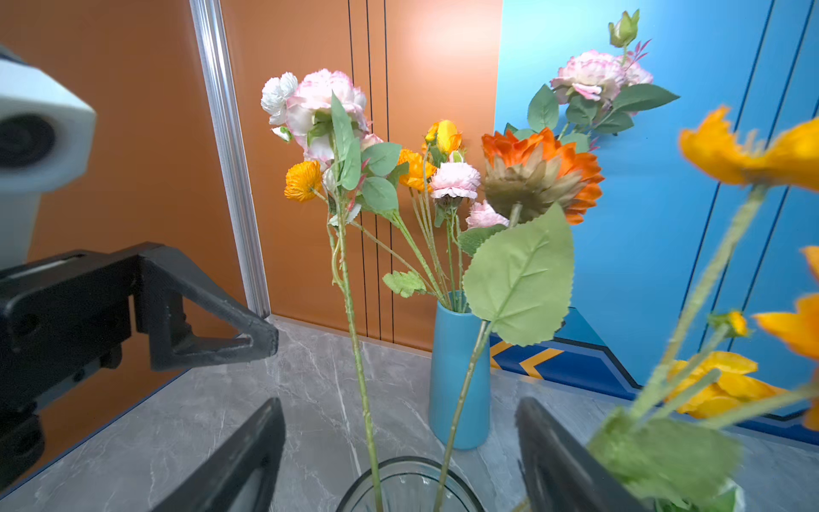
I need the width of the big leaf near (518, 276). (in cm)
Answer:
7 cm
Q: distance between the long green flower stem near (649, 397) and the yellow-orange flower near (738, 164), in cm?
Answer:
8 cm
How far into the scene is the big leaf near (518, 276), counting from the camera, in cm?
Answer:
20 cm
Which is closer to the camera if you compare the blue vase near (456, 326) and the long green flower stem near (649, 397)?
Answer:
the long green flower stem
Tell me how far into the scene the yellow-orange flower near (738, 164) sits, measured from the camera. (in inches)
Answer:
4 in
